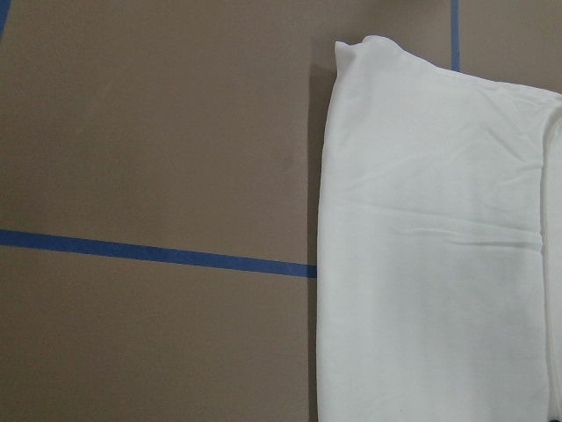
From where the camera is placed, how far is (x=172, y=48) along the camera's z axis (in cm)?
31.9

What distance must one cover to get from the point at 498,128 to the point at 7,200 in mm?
431

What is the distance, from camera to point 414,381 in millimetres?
327

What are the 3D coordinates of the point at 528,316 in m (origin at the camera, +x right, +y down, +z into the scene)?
(0.229, 0.095, 0.378)

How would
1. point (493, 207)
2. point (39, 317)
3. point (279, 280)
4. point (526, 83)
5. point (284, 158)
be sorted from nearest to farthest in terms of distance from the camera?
point (39, 317) < point (279, 280) < point (284, 158) < point (493, 207) < point (526, 83)

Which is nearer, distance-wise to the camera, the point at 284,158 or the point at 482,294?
the point at 284,158

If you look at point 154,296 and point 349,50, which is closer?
point 154,296

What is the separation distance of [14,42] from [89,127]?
77 millimetres

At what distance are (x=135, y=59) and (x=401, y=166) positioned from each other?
238 millimetres

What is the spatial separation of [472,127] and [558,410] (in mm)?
273

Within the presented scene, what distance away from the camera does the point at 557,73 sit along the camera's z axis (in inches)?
18.30

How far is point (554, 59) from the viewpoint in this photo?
468mm

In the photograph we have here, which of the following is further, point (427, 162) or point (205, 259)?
point (427, 162)

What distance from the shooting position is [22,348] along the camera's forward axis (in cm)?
25.2

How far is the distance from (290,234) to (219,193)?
63 millimetres

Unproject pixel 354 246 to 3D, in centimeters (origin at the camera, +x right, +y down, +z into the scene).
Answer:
(5.9, 2.7, 33.2)

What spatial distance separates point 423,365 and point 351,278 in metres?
0.093

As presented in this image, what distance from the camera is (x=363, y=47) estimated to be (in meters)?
0.357

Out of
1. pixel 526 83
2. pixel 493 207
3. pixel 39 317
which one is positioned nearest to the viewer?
pixel 39 317

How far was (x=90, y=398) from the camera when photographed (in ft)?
0.848

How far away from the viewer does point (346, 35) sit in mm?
379

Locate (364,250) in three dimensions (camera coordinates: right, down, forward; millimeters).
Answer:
(68, 30, 334)

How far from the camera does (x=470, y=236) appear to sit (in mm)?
373
